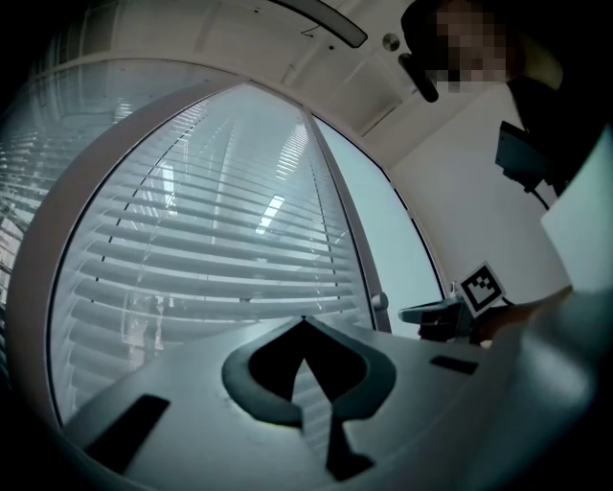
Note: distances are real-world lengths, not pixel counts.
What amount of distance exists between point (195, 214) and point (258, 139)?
260 millimetres

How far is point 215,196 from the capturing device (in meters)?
0.167

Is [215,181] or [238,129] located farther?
[238,129]

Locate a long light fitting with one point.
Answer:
(316, 18)

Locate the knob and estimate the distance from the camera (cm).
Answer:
(380,301), 21.0 cm

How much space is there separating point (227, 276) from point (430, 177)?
165.0cm

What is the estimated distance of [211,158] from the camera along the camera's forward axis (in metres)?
0.189

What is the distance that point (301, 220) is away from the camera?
0.790 feet

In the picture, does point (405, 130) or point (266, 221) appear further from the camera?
point (405, 130)

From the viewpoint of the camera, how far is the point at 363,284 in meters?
0.238

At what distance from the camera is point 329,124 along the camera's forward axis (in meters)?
0.889

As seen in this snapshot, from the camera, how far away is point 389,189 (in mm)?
1000

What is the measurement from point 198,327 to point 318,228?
220 millimetres

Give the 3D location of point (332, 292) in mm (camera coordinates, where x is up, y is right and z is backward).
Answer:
(-69, 40, -202)

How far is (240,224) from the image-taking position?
17.2 centimetres

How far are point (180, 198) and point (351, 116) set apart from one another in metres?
2.836

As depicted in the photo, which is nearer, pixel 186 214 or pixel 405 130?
pixel 186 214

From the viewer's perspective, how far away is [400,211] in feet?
2.912

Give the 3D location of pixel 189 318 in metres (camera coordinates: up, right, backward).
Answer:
(-0.067, -0.105, -0.101)
